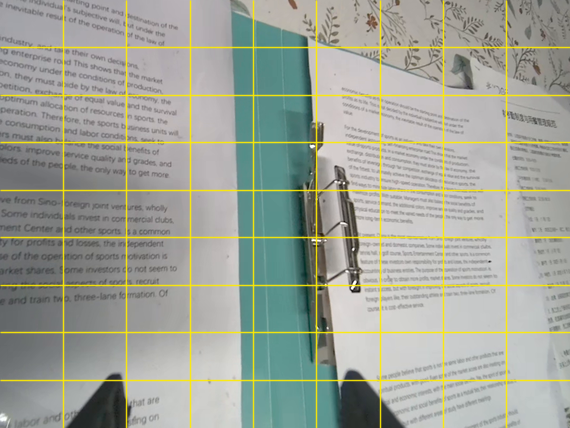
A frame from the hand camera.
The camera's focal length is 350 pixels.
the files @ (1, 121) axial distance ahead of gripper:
9.2cm
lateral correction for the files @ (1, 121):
left
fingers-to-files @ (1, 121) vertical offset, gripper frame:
up by 4.3cm
